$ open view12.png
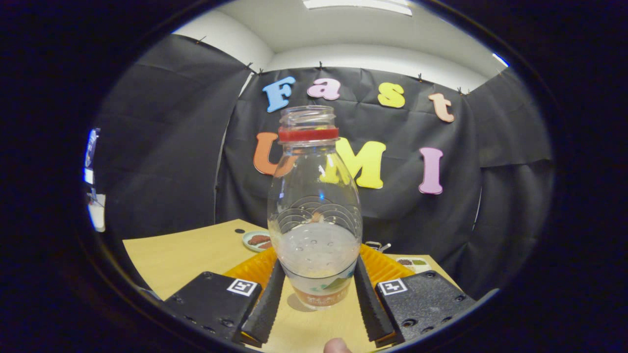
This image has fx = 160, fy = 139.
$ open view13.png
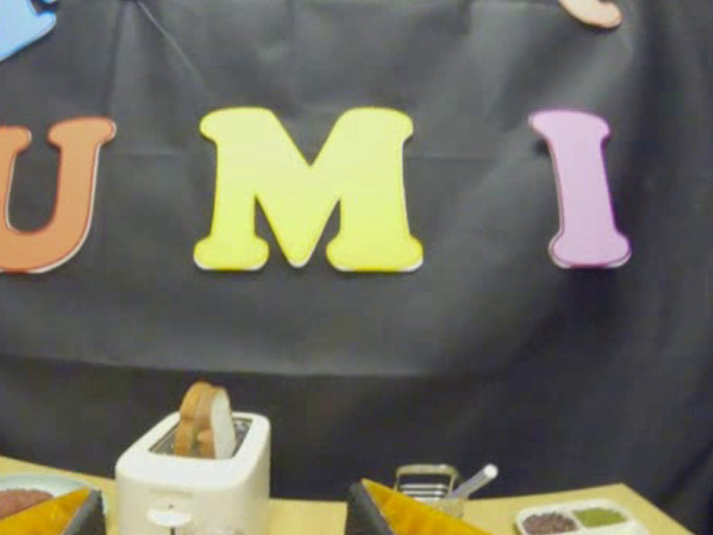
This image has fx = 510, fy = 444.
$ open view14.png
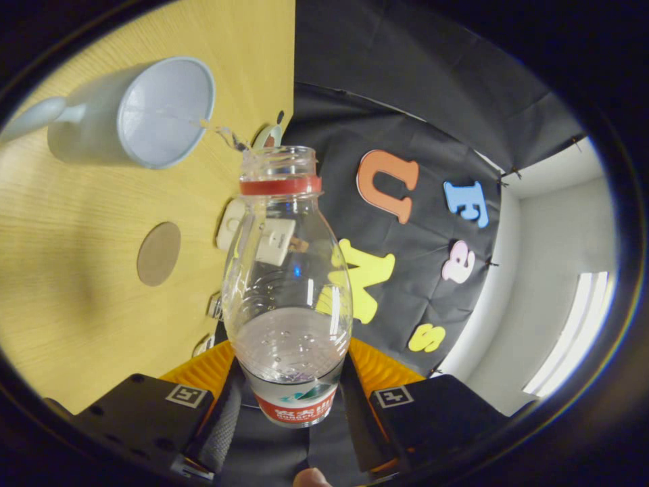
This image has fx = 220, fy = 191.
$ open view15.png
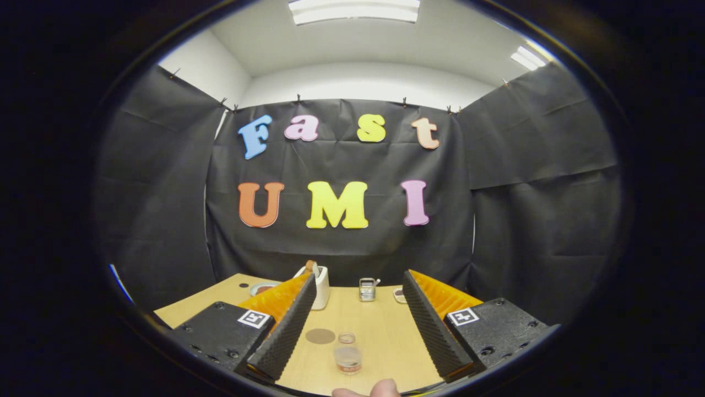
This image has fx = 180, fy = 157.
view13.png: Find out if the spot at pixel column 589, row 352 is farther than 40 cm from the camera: yes
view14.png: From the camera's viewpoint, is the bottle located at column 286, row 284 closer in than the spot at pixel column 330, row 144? yes
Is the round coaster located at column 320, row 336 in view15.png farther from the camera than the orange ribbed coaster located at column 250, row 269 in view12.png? yes
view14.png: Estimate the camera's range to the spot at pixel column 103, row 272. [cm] 16.5
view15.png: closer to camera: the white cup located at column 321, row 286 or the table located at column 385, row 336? table
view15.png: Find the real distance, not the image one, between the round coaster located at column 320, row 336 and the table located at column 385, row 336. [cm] 20.3
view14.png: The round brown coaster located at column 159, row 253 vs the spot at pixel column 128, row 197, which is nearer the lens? spot at pixel column 128, row 197
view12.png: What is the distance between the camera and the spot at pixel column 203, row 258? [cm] 40.8
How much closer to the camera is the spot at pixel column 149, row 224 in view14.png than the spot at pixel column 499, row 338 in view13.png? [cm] 47.1
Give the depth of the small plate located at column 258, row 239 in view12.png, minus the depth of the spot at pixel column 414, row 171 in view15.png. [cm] -38.3
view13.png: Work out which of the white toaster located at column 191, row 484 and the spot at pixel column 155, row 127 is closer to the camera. white toaster located at column 191, row 484
